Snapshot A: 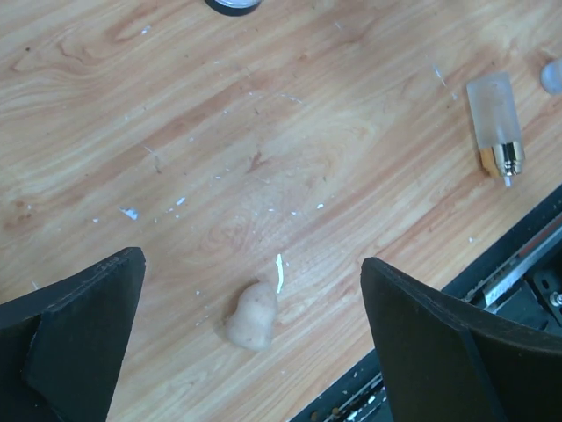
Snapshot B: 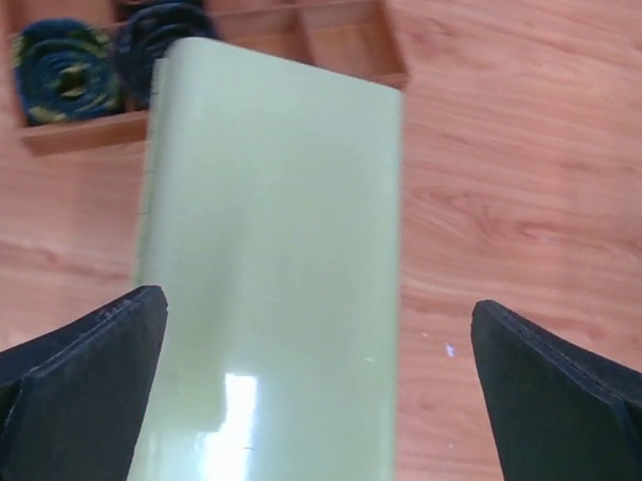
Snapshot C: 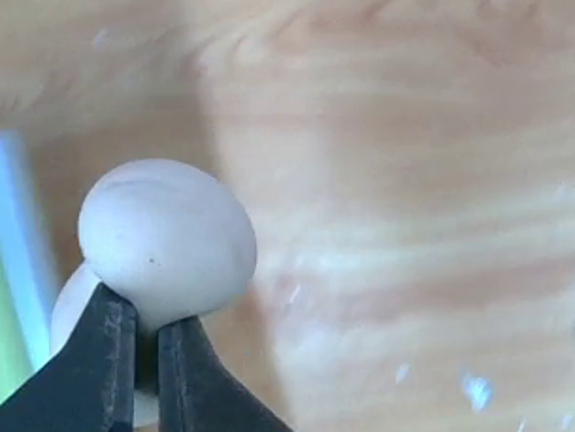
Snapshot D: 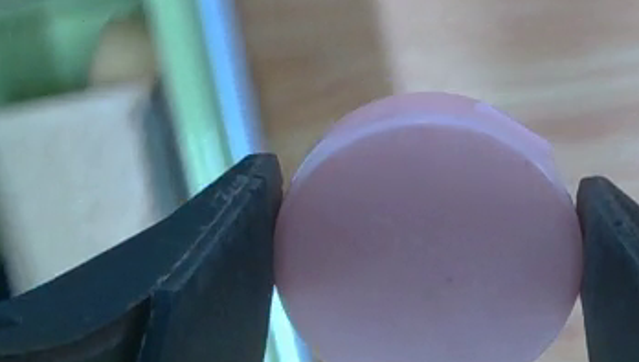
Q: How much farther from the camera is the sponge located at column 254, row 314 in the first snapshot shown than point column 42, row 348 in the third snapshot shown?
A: 8.0cm.
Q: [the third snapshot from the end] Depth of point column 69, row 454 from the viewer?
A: 9.5cm.
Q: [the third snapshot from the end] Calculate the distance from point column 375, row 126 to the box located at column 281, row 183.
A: 7.6cm.
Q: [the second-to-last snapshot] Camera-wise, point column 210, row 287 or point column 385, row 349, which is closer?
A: Point column 210, row 287.
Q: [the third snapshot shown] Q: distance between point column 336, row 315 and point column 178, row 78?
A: 11.6cm.
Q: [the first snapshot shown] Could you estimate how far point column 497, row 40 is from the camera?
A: 42.5cm.
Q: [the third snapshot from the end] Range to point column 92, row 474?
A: 10.4cm.
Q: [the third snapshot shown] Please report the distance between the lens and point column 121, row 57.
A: 33.5cm.
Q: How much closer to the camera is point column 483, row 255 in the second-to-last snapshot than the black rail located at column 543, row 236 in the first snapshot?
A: 10.1cm.
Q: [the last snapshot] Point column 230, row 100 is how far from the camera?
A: 24.3cm.
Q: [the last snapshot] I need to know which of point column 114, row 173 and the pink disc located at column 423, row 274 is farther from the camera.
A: Point column 114, row 173.
